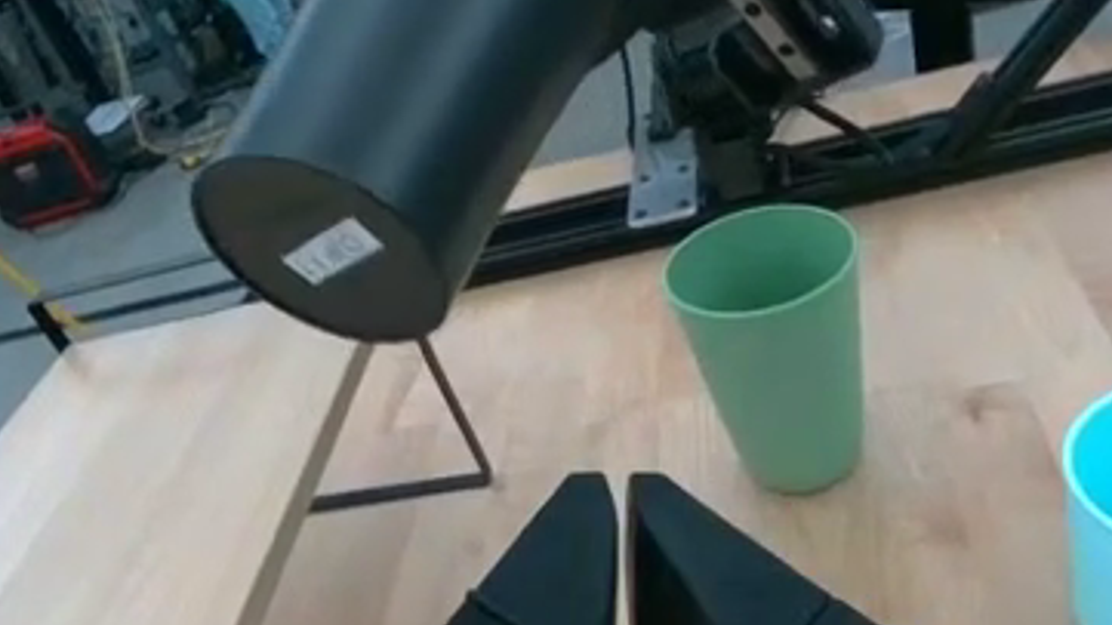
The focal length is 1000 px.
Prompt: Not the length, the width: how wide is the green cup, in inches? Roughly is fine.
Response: 3 inches

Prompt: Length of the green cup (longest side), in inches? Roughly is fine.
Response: 5 inches

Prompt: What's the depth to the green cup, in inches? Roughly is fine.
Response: 17 inches

